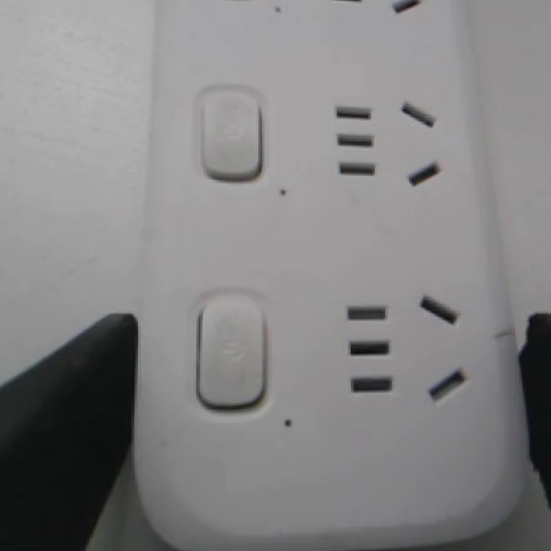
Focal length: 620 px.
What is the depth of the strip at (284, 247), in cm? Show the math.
Physical size ≈ 6.9 cm
Endpoints: (145, 247), (499, 247)
Size in the image = 499 − 145 = 354 px
Distance = focal length × physical size ÷ size in the image = 620 × 6.9 ÷ 354 = 12.1 cm
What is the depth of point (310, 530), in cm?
10.0
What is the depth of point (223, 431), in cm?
10.3
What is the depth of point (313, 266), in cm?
11.5
